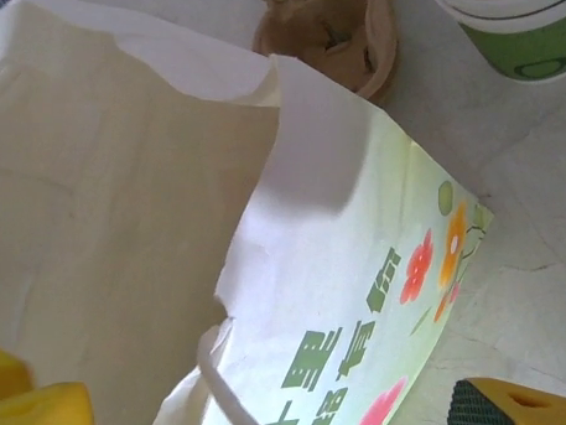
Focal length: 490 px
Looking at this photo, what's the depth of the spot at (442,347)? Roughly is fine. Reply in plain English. Close to 32 centimeters.
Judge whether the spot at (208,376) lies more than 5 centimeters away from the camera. yes
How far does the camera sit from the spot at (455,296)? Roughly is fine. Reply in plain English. The spot at (455,296) sits about 31 centimeters away.
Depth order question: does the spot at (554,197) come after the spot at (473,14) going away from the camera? yes
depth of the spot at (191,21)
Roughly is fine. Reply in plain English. Roughly 48 centimeters.
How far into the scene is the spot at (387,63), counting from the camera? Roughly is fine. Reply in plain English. 30 centimeters or so.
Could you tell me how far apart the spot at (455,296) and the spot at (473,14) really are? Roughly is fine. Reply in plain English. roughly 17 centimeters
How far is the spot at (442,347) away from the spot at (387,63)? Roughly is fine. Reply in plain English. Straight line: 18 centimeters.
